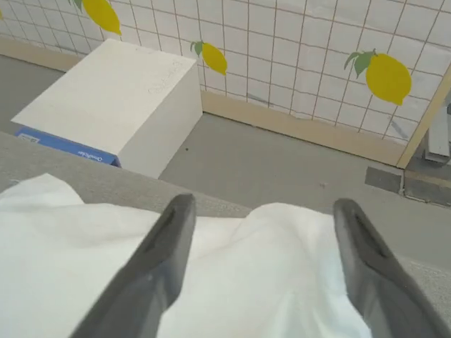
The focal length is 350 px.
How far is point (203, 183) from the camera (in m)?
0.721
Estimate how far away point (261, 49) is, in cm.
65.7
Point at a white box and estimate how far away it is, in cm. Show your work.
Location: (121, 107)
Opposite edges: (65, 74), (192, 128)
Apparent span = √((192 − 65)² + (128 − 74)²) = 138 px
True span ≈ 27.3 cm
Depth = focal length × true span / apparent span = 350 × 27.3 / 138 = 69.2 cm
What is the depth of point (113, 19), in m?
0.729
